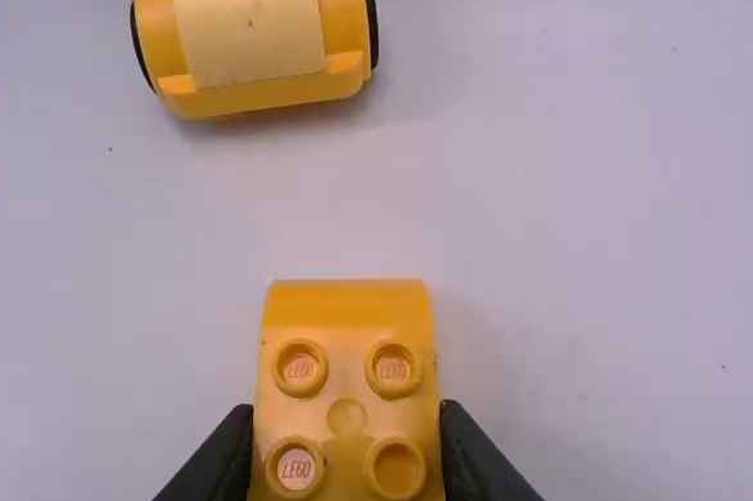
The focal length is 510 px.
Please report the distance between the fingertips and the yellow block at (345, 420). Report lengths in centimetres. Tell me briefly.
The distance separating the yellow block at (345, 420) from the fingertips is 1.2 cm.

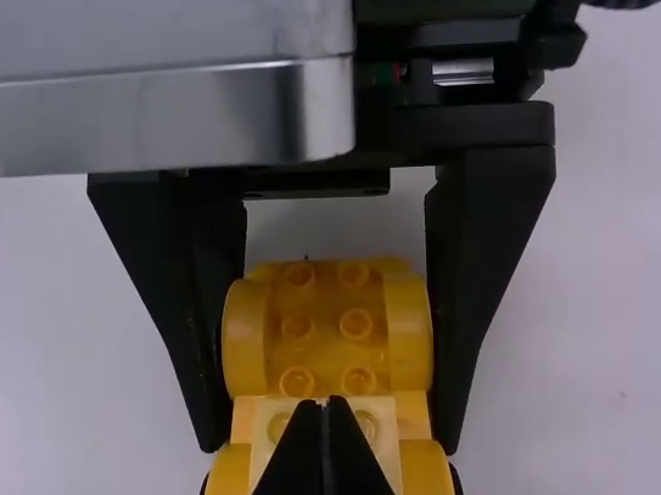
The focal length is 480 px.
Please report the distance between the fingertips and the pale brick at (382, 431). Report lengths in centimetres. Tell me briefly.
The distance separating the pale brick at (382, 431) from the fingertips is 1.5 cm.

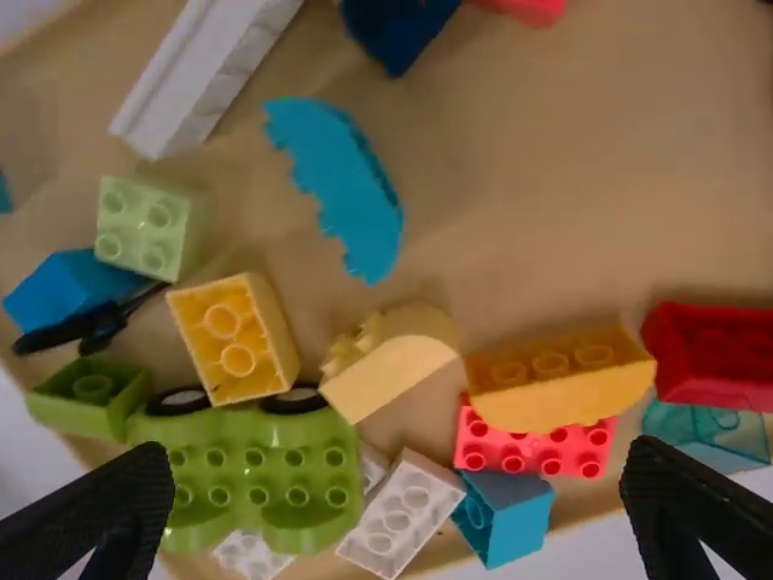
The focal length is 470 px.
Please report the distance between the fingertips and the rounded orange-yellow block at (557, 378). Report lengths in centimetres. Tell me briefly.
The distance separating the rounded orange-yellow block at (557, 378) from the fingertips is 9.0 cm.

